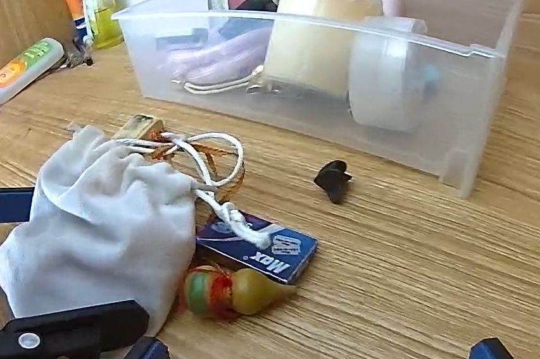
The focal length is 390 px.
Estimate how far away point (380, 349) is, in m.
0.14
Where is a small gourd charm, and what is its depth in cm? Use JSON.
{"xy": [216, 292], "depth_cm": 13.5}
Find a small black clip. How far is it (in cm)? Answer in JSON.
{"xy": [332, 179], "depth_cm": 18.3}
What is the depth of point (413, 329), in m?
0.14
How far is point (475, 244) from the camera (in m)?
0.17
